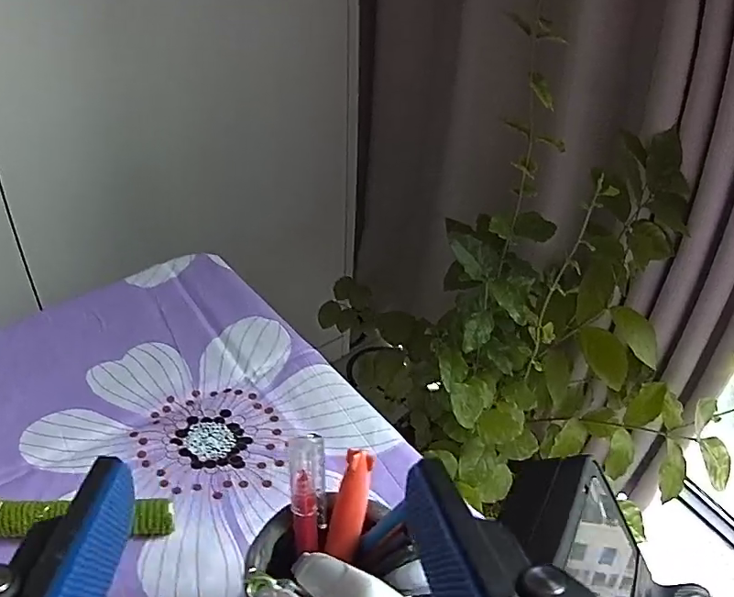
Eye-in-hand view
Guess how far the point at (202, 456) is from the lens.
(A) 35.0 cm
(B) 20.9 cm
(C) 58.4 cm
A
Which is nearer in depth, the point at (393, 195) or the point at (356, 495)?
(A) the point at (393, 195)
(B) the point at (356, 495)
B
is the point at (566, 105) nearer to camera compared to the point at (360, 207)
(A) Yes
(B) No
A
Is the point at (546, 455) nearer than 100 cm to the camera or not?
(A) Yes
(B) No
A
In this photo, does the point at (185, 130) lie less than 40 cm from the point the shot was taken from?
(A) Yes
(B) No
B
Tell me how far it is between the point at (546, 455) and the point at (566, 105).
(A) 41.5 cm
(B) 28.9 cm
A
